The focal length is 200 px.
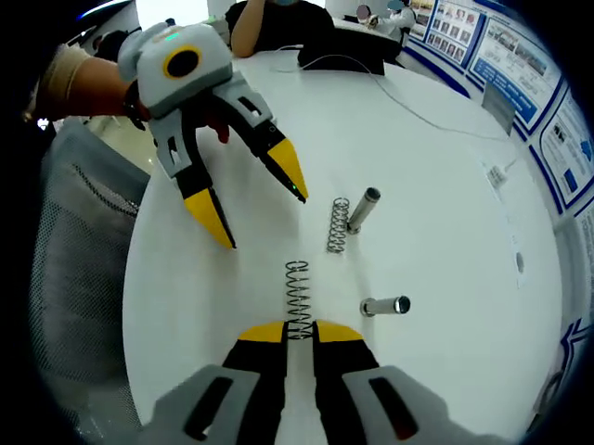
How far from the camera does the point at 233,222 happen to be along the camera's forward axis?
180 millimetres

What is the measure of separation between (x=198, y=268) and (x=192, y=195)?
0.073m

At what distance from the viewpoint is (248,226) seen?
17.9cm

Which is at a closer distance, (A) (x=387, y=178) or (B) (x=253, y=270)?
(B) (x=253, y=270)

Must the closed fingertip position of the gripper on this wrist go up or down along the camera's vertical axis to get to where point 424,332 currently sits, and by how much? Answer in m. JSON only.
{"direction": "down", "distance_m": 0.039}

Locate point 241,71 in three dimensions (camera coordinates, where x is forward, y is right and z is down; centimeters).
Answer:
(33.6, -13.9, -37.1)

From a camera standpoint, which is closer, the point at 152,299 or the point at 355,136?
the point at 152,299

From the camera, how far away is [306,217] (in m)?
0.186

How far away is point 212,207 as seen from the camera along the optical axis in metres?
0.126

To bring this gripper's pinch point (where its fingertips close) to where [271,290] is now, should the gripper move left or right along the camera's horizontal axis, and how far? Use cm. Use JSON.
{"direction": "left", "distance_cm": 2.9}

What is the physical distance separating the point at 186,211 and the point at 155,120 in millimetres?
101

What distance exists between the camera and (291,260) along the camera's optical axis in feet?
0.552

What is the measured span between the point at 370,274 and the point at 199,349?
0.169m

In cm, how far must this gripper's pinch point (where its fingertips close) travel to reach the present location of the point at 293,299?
3.1

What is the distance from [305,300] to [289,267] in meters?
0.032

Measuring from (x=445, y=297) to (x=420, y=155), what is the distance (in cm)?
20.1

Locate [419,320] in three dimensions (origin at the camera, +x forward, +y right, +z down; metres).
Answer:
(0.149, 0.115, 0.088)

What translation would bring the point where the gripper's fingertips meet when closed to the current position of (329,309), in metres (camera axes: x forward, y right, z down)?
(0.027, 0.020, 0.005)

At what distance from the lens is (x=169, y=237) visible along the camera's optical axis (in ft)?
0.558

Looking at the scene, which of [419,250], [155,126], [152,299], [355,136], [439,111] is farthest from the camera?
[439,111]

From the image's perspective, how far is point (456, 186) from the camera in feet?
0.723

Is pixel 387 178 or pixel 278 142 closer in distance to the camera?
pixel 278 142

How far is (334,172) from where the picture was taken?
0.210 m

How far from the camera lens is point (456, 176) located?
229mm

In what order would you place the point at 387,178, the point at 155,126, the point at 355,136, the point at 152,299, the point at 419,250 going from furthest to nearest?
the point at 355,136
the point at 387,178
the point at 419,250
the point at 152,299
the point at 155,126

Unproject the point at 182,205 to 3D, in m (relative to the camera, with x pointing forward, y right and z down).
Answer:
(0.185, -0.129, -0.026)

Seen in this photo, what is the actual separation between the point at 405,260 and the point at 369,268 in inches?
1.61
